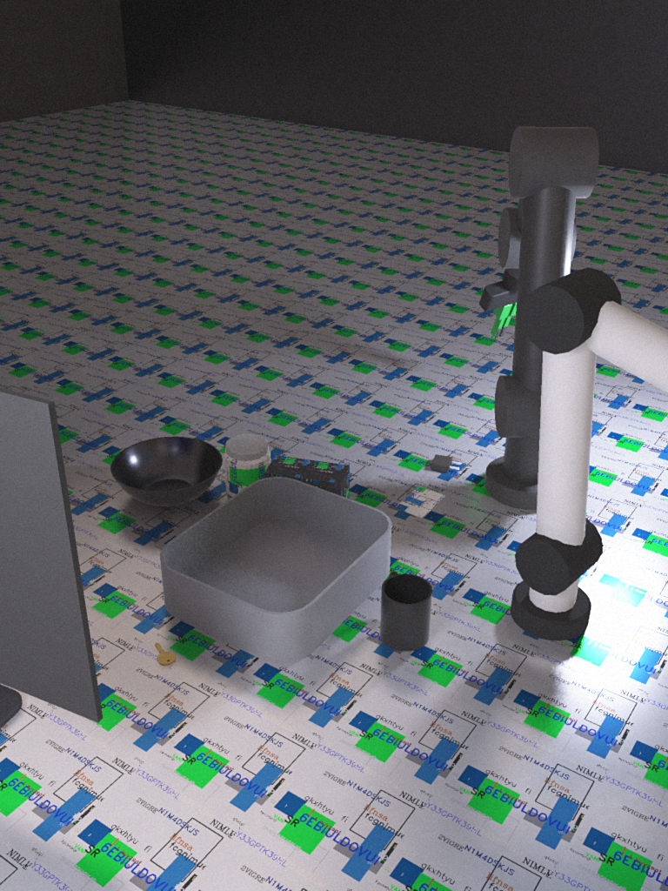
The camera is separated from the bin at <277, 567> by 144 cm.
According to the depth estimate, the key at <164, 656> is 126 cm from the camera.
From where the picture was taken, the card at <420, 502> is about 161 cm away.
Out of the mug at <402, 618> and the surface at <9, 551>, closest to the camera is the surface at <9, 551>.
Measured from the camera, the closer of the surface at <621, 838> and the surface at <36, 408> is the surface at <36, 408>.
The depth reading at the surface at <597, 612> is 135 cm.
